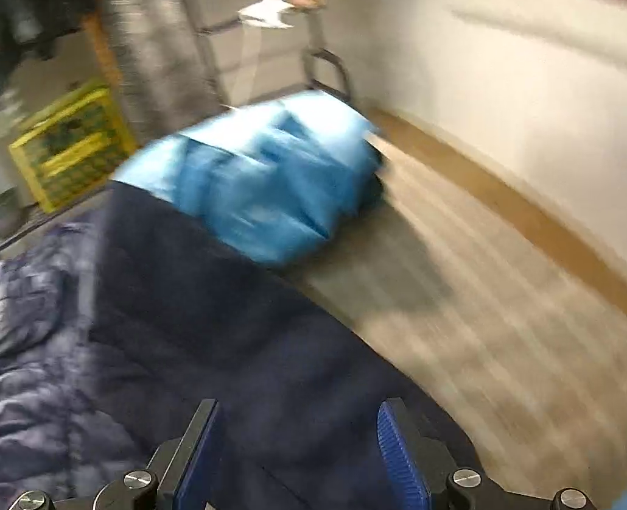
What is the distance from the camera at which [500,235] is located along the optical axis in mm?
393

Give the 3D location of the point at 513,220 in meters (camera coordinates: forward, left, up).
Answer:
(0.896, -0.529, 0.106)

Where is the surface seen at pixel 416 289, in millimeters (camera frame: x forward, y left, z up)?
(347, -98, -31)

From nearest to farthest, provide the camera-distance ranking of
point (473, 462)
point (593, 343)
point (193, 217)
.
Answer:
point (473, 462)
point (593, 343)
point (193, 217)

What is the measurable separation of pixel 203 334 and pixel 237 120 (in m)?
0.277

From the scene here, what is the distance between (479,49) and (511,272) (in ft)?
2.886

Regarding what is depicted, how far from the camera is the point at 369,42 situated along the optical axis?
1.477m

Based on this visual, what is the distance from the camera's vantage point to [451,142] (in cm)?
126.4

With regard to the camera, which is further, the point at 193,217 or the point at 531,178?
the point at 531,178

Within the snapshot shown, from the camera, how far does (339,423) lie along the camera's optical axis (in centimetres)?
23.9

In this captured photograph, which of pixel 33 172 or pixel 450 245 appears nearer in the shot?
pixel 450 245

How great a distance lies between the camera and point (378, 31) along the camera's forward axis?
1367 mm

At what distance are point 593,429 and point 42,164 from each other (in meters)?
1.264

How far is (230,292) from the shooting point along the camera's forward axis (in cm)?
31.7

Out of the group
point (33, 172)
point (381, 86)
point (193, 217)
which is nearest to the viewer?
point (193, 217)

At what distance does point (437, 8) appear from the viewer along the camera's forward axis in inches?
38.07

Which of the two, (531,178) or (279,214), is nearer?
(279,214)

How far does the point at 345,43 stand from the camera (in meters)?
1.465

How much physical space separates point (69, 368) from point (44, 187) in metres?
0.870

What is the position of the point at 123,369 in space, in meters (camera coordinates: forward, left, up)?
(0.294, 0.171, -0.098)

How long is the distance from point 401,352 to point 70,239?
0.504 meters

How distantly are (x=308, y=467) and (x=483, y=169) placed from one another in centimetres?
114.2

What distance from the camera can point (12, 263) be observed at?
53.4 cm
